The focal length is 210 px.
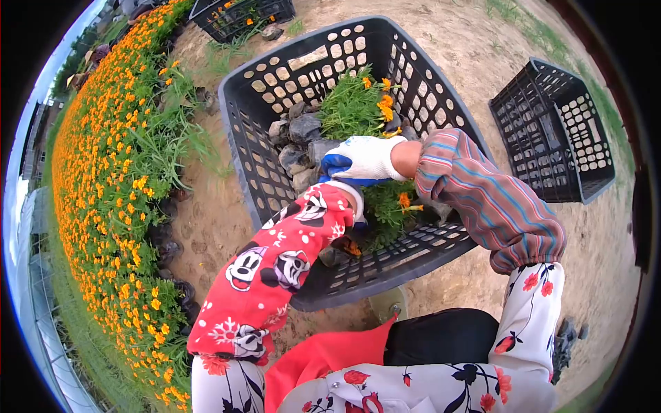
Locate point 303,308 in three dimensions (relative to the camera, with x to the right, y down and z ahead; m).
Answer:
(-0.033, 0.127, 0.278)

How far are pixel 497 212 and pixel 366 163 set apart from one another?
6.66 inches

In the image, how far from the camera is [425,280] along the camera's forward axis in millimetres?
504

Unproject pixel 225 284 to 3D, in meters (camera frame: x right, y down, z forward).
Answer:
(-0.102, 0.066, 0.189)

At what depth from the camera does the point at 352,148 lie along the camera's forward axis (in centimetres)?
26.7

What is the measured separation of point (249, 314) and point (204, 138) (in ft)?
2.042

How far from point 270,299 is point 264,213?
14.5cm

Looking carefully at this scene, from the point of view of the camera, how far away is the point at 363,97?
40.4 centimetres

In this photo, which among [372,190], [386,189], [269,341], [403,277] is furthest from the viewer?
[372,190]

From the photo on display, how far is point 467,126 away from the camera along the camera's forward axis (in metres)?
0.244

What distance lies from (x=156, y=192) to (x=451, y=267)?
87.2 cm

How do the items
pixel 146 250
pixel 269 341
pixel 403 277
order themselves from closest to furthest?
pixel 269 341 < pixel 403 277 < pixel 146 250

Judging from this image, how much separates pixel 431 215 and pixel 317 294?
0.300 metres

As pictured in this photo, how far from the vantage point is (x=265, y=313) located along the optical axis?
195 mm

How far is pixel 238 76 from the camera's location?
308 millimetres

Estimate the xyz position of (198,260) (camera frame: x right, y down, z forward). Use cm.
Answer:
(-45.2, 14.7, 63.5)

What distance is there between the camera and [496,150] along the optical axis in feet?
1.470

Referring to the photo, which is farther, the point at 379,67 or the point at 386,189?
the point at 379,67

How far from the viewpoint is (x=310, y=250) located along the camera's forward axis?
9.89 inches

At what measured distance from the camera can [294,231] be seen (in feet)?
0.777

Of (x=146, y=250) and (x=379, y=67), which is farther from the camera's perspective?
(x=146, y=250)

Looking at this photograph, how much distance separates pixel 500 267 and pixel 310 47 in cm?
47.0
